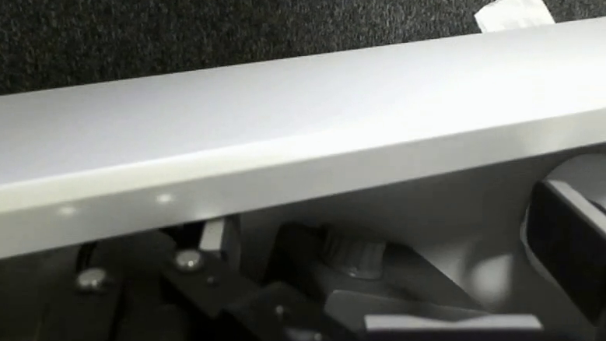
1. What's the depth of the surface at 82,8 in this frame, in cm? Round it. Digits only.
83
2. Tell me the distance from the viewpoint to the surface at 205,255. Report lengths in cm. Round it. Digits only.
12
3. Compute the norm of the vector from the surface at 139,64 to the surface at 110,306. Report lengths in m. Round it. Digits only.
0.84
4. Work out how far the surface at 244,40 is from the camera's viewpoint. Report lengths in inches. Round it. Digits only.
36
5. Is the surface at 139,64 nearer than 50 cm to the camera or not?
No.
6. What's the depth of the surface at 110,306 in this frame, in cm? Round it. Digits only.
10
